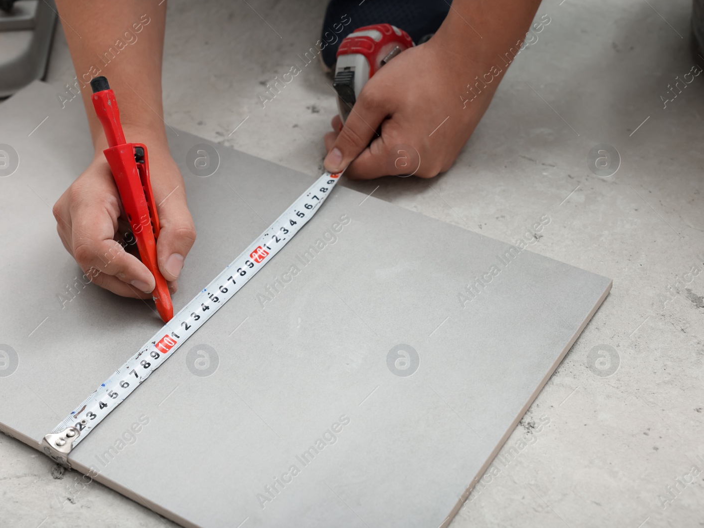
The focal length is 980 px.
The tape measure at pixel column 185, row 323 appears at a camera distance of sixty centimetres.
